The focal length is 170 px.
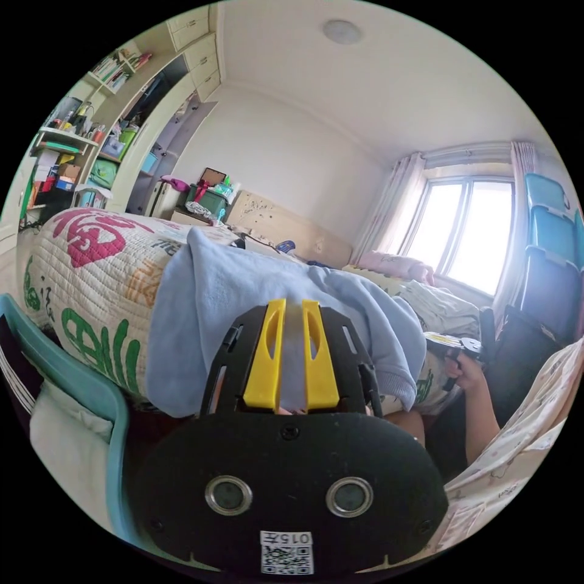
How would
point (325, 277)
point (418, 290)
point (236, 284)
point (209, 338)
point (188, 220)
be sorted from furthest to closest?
point (188, 220) > point (418, 290) > point (325, 277) > point (236, 284) > point (209, 338)

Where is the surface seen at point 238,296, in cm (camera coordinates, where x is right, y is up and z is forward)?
(-5.6, 0.2, 16.6)

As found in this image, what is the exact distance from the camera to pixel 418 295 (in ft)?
2.200

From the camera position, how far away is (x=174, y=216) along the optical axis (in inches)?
58.92

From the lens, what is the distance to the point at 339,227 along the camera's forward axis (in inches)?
104.27

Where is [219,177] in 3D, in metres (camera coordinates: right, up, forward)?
(-1.080, 1.731, 1.944)

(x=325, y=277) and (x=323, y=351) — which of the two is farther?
(x=325, y=277)

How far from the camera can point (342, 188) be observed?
94.72 inches

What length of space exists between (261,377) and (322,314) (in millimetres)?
55

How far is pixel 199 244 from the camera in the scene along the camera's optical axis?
0.229 meters

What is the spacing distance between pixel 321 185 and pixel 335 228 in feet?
2.405

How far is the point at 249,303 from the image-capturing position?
0.166 meters

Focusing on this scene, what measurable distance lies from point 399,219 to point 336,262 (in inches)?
47.85

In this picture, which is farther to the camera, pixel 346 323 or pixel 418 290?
pixel 418 290

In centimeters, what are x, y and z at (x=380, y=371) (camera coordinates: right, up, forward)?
(9.9, -8.5, 17.3)

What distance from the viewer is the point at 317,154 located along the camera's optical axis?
2.138m

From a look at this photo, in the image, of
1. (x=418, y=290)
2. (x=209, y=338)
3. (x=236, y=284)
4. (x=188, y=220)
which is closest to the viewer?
(x=209, y=338)

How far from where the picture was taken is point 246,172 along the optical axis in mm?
2045

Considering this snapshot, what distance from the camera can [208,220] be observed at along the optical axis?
167.0 centimetres

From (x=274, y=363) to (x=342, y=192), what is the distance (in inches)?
120.07

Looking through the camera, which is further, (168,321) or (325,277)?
(325,277)

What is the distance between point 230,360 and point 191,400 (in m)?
0.120

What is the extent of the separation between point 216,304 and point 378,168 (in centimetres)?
362.4
